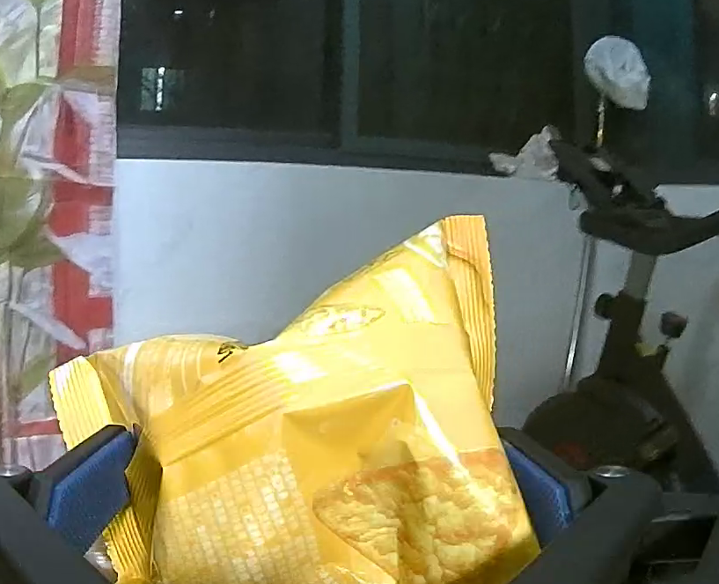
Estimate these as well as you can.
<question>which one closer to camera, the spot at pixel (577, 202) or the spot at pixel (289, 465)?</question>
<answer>the spot at pixel (289, 465)</answer>
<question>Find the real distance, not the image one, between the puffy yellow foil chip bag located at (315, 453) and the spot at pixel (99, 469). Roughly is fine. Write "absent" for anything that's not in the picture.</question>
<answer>around 4 centimeters</answer>
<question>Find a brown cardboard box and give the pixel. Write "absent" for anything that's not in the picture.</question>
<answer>absent</answer>
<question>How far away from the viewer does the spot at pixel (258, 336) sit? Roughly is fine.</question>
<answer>around 126 centimeters</answer>
